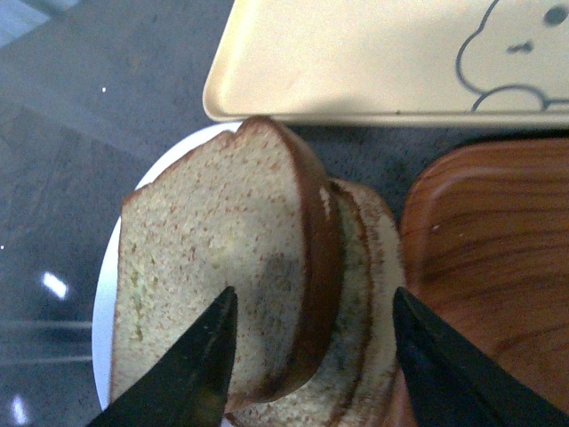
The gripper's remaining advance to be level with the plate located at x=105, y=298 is 11.8 cm.
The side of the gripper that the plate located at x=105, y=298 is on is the left.
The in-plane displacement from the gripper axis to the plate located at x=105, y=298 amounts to 14.0 cm left and 11.1 cm down.
